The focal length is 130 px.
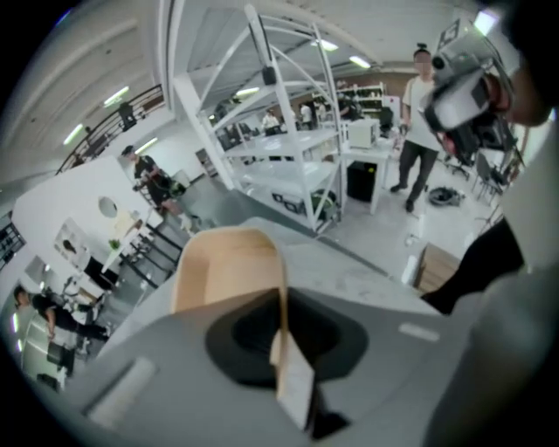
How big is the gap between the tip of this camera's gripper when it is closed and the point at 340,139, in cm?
132.8

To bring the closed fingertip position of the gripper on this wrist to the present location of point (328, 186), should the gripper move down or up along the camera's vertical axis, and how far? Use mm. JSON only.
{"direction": "up", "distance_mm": 415}

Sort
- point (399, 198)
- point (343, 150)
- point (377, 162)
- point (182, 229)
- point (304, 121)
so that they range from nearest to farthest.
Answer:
point (377, 162)
point (343, 150)
point (399, 198)
point (182, 229)
point (304, 121)

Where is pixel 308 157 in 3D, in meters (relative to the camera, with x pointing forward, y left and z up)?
(3.278, -0.756, 1.810)

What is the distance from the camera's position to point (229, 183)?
2482 millimetres

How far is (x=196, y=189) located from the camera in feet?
12.008

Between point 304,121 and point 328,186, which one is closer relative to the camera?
point 328,186

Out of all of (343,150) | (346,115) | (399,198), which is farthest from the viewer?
(346,115)

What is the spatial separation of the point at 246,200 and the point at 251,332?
2.097m

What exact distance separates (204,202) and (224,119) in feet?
6.323

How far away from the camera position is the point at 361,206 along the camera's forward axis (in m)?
1.621

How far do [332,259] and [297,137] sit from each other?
2.591ft

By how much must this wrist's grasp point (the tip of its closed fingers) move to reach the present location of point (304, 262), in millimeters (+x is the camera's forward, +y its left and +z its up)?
(123, -35, -16)

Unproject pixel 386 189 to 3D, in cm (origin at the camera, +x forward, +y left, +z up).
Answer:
(170.1, -166.1, 55.9)

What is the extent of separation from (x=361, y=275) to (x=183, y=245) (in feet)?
7.287

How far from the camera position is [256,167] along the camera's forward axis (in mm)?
2019

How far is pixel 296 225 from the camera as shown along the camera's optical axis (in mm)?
1307

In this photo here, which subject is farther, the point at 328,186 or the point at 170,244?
the point at 170,244

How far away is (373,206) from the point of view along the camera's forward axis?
54.84 inches

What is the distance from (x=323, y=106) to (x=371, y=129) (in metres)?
4.251

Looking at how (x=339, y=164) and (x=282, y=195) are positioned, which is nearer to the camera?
(x=339, y=164)

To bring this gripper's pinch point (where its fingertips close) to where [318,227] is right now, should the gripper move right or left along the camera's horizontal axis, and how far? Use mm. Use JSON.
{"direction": "right", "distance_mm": 418}

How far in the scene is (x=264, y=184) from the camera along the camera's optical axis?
1.453 m

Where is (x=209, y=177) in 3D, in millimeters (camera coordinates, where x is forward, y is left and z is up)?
(4228, 2563, 1685)

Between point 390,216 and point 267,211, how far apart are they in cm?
156.6

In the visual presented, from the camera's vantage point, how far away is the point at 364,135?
1066 millimetres

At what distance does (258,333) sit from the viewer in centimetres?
6.8
